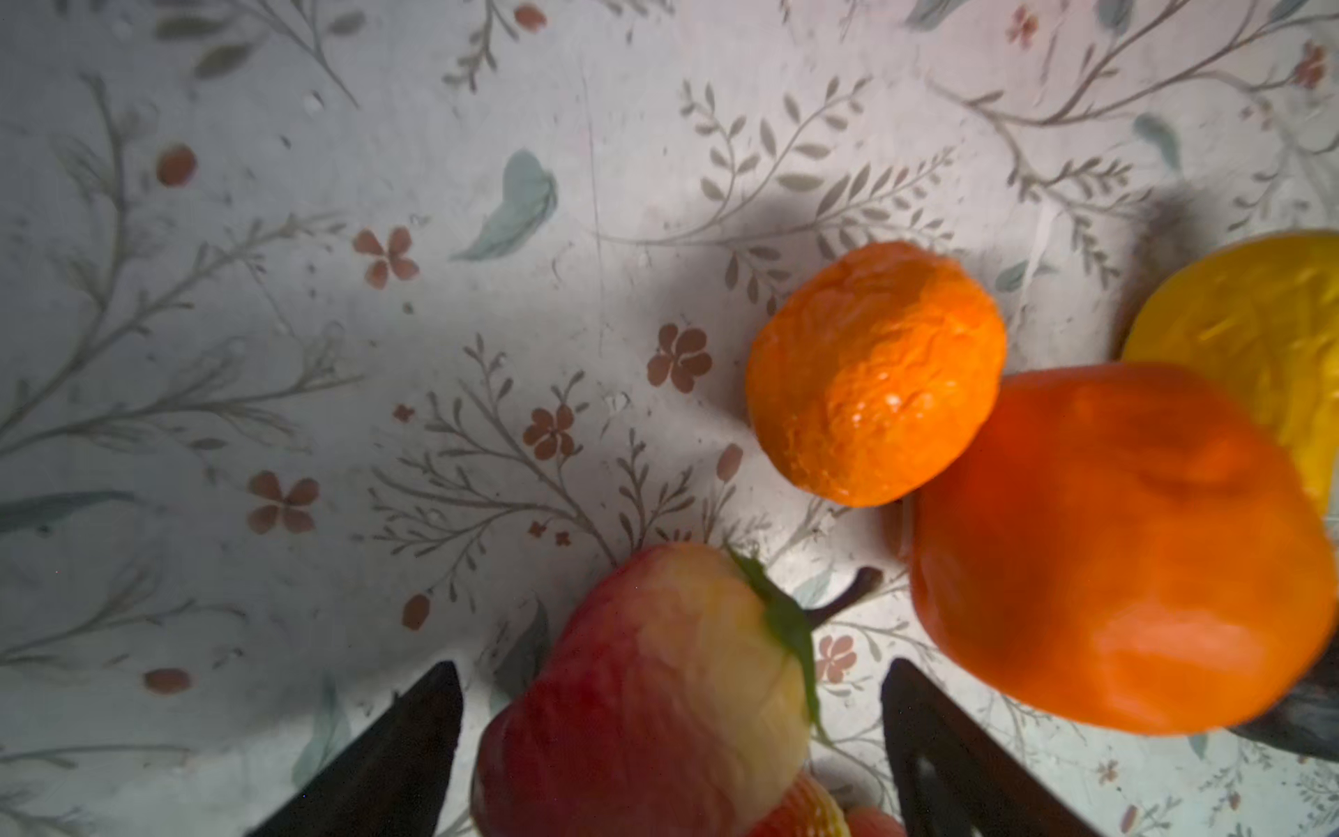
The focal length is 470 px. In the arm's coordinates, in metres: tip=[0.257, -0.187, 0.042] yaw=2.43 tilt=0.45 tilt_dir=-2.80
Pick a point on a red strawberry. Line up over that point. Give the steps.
Red strawberry: pixel (651, 688)
Going straight down, the gripper lands at: (666, 689)
Error right in the image: about -0.006 m
Error up in the image: about 0.010 m
Image right, in the arm's axes = (cos(yaw), sin(yaw)) = (cos(2.43), sin(2.43)) = (-0.757, 0.653)
Image up, in the arm's axes = (-sin(yaw), cos(yaw)) = (-0.653, -0.757)
Move = error right * image right + error up * image up = -0.006 * (-0.757, 0.653) + 0.010 * (-0.653, -0.757) = (-0.002, -0.011) m
New position = tip + move = (0.257, -0.187) + (-0.002, -0.011) = (0.255, -0.198) m
Length of the move = sqrt((-0.002)^2 + (-0.011)^2) = 0.011 m
Lined up already (within 0.02 m)? 0.011 < 0.02, so yes
